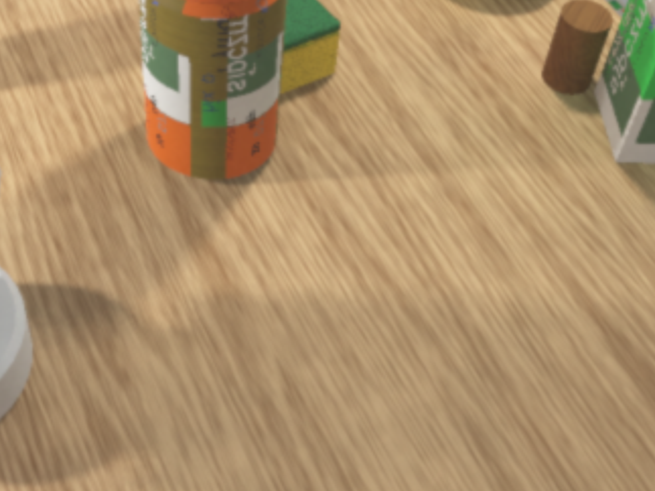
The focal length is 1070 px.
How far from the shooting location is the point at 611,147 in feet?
2.213

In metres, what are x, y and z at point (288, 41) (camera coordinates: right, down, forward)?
(-0.023, -0.123, 0.651)

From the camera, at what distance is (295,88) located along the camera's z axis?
68.2cm

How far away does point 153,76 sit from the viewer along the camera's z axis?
58.0 centimetres

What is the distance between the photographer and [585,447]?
0.529 m

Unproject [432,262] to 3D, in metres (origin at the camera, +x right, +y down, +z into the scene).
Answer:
(0.059, 0.010, 0.600)

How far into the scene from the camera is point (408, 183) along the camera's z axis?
639mm

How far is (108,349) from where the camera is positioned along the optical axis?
21.35 inches

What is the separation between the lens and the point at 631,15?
64.7cm

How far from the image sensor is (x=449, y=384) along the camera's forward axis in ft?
1.794

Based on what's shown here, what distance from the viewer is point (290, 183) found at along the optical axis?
630mm
